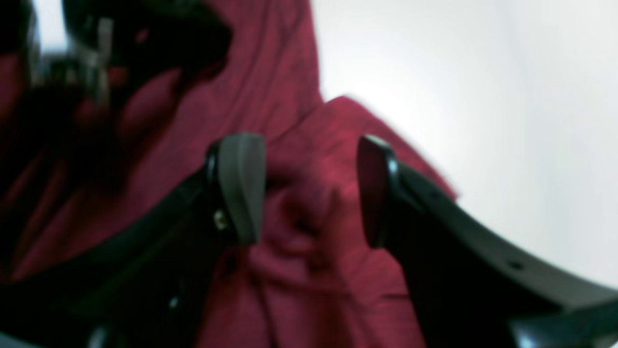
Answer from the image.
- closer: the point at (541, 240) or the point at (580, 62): The point at (541, 240)
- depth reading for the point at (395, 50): 8.0 inches
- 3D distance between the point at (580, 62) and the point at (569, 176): 4.0 inches
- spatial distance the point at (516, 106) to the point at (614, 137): 3.0 inches
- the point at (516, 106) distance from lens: 7.7 inches
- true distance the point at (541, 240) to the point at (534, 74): 5.0 inches
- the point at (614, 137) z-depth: 7.5 inches
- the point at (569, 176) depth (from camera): 7.2 inches
